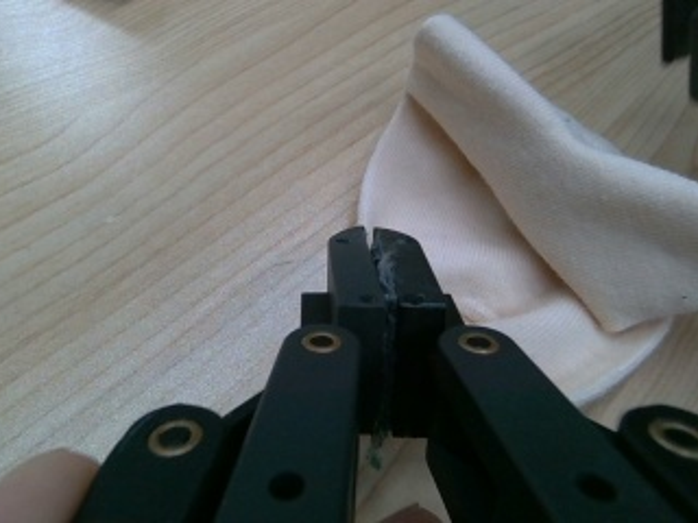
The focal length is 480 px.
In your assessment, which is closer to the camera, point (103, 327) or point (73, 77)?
point (103, 327)

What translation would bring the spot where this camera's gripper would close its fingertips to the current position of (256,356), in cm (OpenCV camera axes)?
(-2.4, 1.4, -1.0)

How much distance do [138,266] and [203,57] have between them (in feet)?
0.25

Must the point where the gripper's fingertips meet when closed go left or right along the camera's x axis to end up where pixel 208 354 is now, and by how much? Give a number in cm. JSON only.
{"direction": "left", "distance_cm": 3.4}

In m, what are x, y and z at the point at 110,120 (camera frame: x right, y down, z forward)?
(-0.067, -0.040, 0.130)

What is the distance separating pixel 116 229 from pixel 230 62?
6.8 cm

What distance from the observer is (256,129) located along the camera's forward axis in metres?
0.14

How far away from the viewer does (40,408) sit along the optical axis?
9.2 centimetres

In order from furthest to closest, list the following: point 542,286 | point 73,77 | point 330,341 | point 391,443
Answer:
point 73,77, point 542,286, point 391,443, point 330,341

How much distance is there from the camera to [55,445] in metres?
0.09

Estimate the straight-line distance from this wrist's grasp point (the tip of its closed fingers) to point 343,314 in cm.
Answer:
3.8

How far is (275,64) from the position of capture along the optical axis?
151 millimetres

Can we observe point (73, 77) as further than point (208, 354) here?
Yes

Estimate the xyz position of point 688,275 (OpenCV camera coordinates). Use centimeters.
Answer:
(7.7, 0.3, 11.1)

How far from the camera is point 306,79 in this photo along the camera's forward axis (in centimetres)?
14.9

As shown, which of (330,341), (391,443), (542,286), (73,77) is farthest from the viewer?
(73,77)

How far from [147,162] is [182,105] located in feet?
0.07

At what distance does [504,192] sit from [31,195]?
11.9cm

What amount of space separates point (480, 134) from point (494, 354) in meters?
0.08

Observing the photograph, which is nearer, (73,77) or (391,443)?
(391,443)

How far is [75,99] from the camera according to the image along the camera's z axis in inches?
5.17

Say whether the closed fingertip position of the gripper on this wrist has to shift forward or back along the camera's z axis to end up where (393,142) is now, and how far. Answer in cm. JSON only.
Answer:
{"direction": "forward", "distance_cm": 1.8}

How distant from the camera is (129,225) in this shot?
0.12 m

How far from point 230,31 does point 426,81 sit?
0.07 m

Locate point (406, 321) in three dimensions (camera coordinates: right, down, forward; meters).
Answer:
(0.009, 0.010, 0.077)

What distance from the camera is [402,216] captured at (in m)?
0.12

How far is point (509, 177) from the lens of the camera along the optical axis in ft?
0.42
